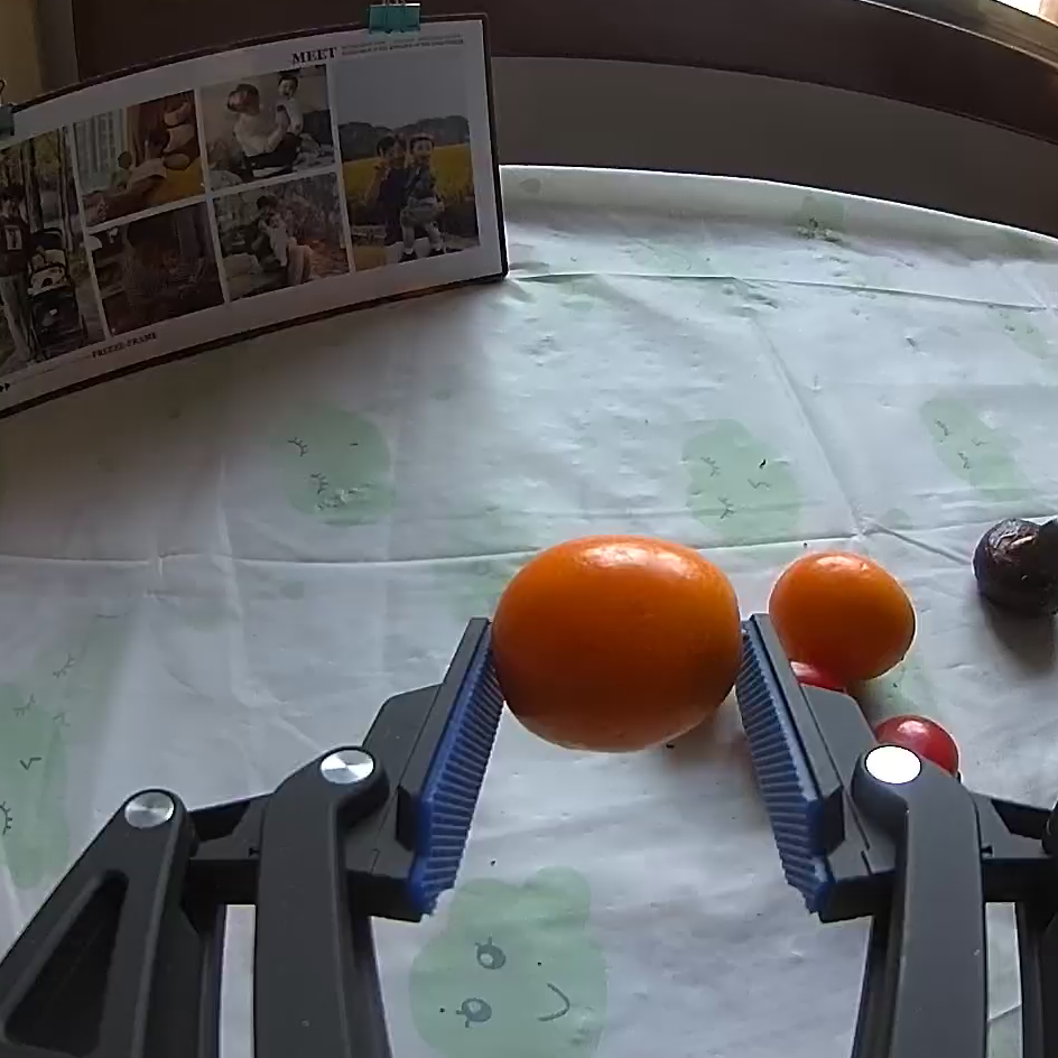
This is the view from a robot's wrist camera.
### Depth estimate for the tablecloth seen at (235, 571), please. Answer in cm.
Roughly 20 cm

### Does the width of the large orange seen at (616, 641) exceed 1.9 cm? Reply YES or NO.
YES

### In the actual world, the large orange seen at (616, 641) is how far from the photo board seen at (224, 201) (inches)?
Roughly 11 in

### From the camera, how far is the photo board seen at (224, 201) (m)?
Roughly 0.27 m

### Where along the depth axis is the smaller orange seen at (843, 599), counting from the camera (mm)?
Roughly 183 mm

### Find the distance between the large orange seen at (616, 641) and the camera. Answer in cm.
Roughly 10 cm

